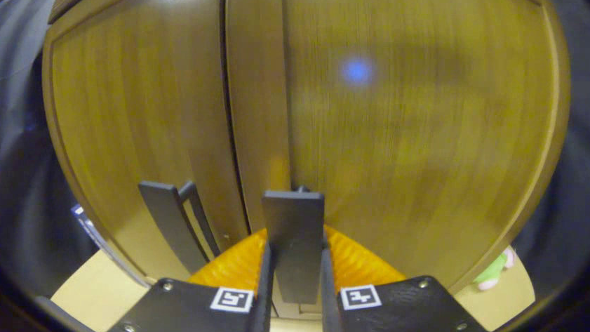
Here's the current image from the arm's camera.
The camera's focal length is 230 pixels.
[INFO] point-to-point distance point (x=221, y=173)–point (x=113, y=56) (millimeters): 133
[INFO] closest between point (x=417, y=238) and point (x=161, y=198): point (x=161, y=198)
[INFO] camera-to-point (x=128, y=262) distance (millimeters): 271
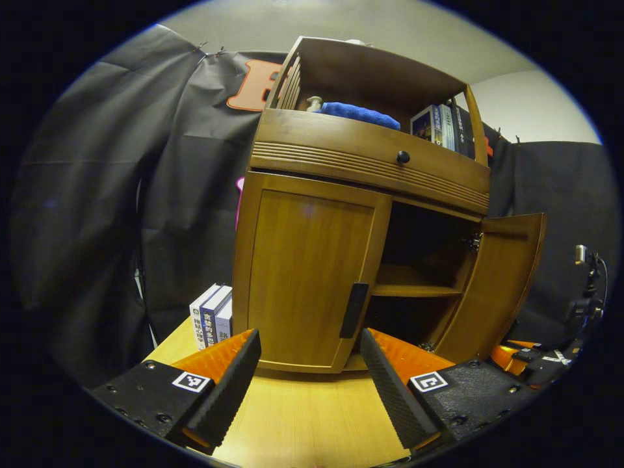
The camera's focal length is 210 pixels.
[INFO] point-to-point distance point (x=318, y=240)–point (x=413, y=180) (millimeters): 223
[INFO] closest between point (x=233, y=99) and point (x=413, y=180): point (x=413, y=180)
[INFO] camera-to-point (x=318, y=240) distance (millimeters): 362
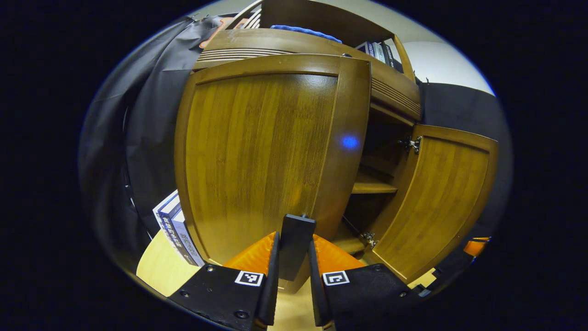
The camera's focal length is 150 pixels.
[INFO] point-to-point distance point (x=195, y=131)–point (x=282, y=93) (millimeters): 145
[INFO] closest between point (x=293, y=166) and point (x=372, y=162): point (x=293, y=166)
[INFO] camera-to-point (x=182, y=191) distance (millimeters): 211
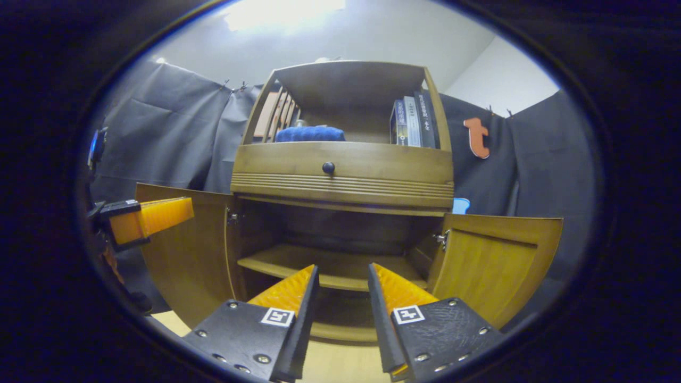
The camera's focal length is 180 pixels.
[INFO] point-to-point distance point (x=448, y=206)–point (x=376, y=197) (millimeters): 97
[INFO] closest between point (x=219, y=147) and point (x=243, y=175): point (x=243, y=175)
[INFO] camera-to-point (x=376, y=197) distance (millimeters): 194
